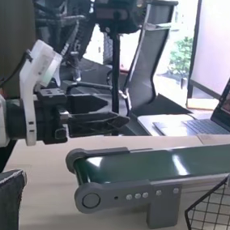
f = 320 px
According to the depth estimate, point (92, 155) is 45.5 centimeters from the camera.
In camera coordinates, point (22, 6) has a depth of 93.4 centimeters.
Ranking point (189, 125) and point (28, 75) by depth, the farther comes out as point (189, 125).
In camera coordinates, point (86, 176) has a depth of 40.1 centimeters.
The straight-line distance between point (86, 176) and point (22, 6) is 69.5 centimeters.
